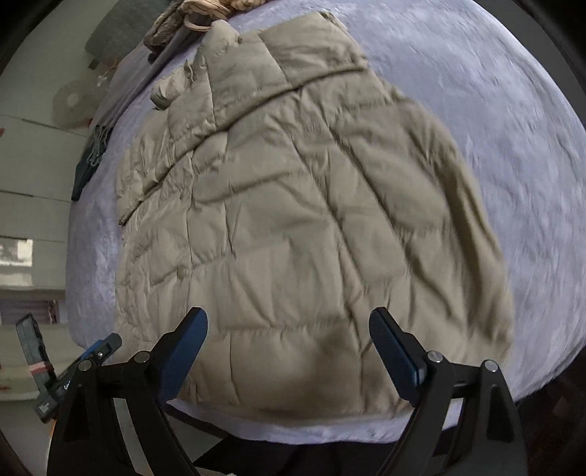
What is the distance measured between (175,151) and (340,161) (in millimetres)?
241

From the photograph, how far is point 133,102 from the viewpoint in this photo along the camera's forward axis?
538 mm

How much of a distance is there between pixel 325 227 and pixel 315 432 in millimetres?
211

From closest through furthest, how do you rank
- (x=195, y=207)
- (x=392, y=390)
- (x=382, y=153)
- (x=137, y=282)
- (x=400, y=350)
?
(x=400, y=350), (x=392, y=390), (x=382, y=153), (x=195, y=207), (x=137, y=282)

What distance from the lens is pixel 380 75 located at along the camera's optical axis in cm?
18.5

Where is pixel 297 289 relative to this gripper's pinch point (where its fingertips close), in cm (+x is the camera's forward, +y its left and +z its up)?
(3.1, -0.6, 0.8)

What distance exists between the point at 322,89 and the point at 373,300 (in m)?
0.197

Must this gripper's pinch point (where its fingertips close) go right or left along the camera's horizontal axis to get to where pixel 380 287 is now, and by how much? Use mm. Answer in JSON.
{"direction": "right", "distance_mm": 60}

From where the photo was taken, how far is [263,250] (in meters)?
0.180

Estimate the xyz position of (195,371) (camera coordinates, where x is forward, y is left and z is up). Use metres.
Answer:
(0.181, 0.088, -0.117)

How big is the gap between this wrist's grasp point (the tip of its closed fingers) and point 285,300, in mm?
32

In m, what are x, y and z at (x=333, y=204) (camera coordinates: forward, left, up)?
(0.163, -0.034, 0.033)

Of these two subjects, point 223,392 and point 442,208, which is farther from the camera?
point 223,392

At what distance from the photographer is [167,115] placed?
0.979 ft

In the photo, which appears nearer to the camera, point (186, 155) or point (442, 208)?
point (442, 208)

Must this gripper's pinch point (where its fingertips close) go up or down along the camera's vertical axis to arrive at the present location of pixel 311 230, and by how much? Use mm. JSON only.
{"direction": "up", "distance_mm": 50}

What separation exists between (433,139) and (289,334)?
0.617ft

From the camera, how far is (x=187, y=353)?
0.085 meters

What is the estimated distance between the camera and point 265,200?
18.8cm

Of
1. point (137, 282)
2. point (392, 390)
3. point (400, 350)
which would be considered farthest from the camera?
point (137, 282)

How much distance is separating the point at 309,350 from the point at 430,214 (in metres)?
0.126

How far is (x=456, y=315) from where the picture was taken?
112 millimetres

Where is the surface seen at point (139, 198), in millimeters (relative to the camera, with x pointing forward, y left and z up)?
(337, 267, 92)

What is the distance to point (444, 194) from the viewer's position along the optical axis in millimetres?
130

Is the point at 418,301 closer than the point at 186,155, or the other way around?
the point at 418,301

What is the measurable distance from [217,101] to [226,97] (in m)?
0.014

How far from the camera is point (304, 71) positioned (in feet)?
0.627
